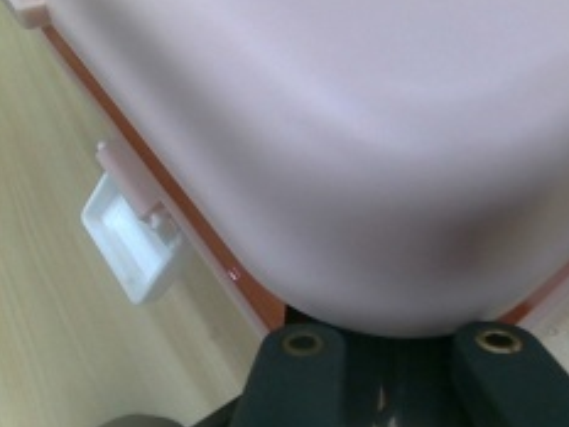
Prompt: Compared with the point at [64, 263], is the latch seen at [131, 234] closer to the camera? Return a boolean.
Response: true

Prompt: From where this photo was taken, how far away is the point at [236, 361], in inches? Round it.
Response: The camera is 10 inches from the point at [236, 361].

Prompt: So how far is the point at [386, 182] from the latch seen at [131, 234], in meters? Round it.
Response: That's roughly 0.13 meters.

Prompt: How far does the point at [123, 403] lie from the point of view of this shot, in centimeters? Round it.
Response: Somewhere near 27 centimeters.

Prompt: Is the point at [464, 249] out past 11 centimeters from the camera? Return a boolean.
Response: false

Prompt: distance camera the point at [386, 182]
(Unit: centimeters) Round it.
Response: About 6 centimeters.

